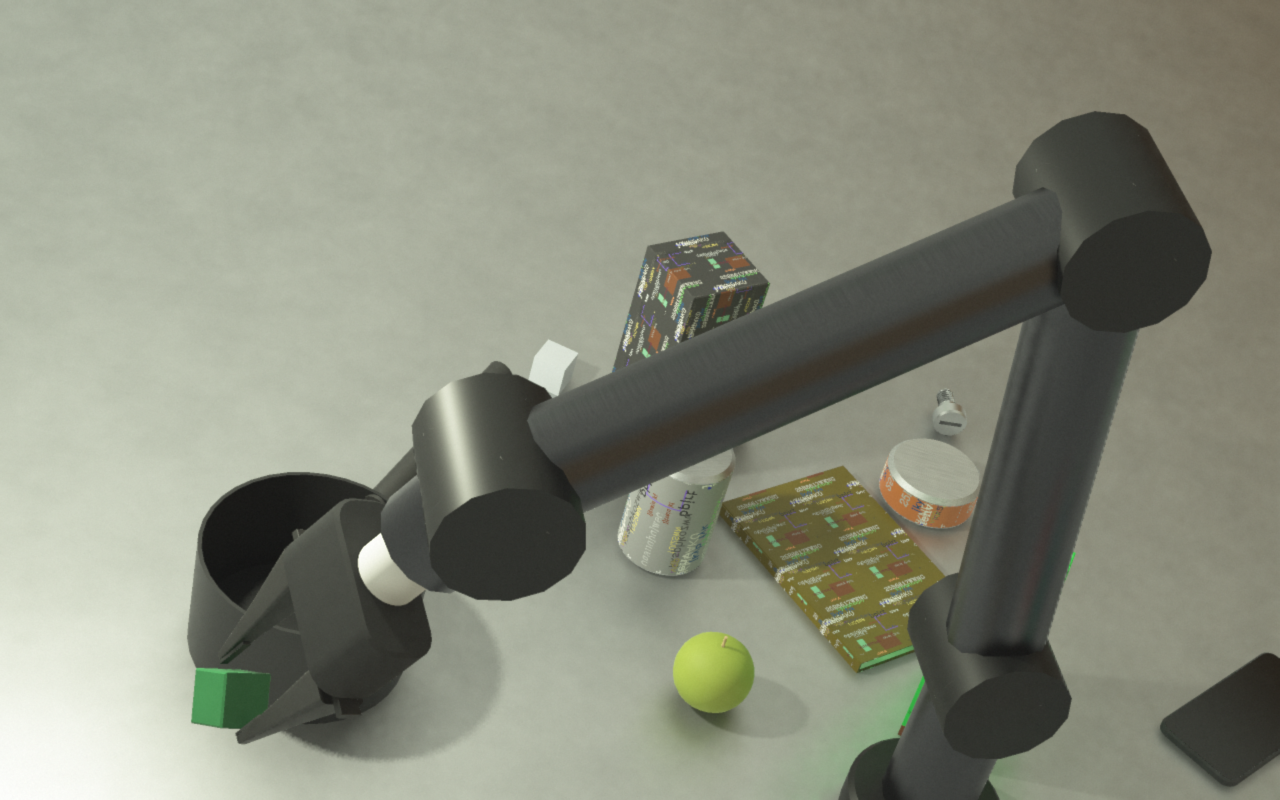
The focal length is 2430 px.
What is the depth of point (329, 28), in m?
2.478
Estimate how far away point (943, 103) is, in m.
2.639
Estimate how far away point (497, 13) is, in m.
2.573
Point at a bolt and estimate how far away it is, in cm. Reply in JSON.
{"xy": [948, 414], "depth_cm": 217.8}
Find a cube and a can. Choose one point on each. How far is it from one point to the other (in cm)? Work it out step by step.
Cube: at (229, 697), depth ≈ 158.1 cm
Can: at (676, 517), depth ≈ 192.7 cm
Difference in the image plane ≈ 31.3 cm
Depth difference = 192.7 - 158.1 = 34.6 cm
Distance = √(difference in the image plane² + depth difference²) = √(31.3² + 34.6²) = 46.7 cm
